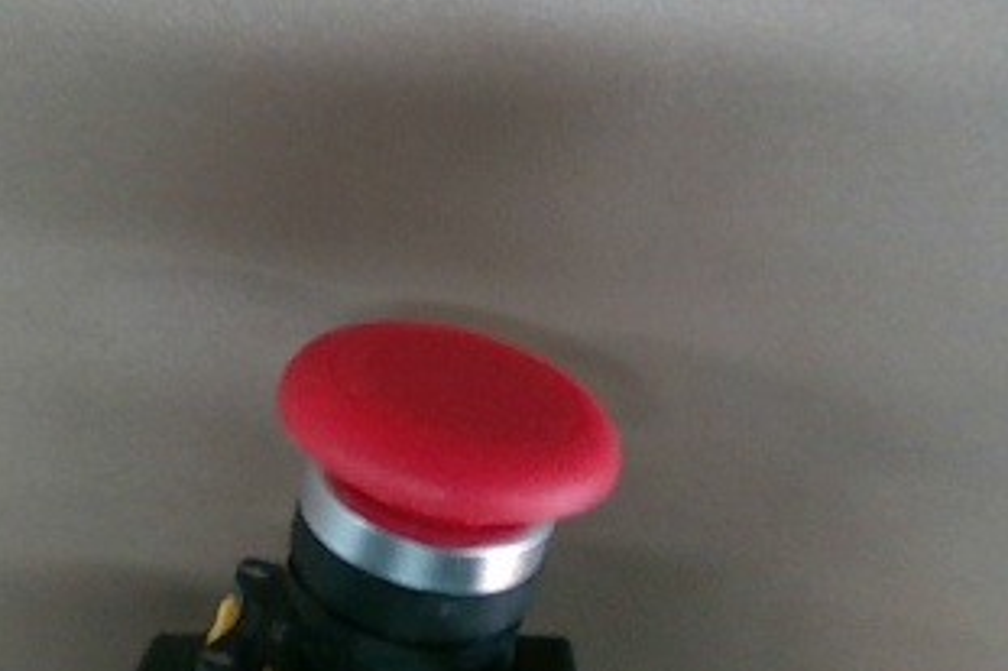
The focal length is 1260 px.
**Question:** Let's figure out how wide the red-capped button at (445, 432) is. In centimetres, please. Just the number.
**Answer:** 3.9

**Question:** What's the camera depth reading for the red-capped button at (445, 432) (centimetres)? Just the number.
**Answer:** 13.9

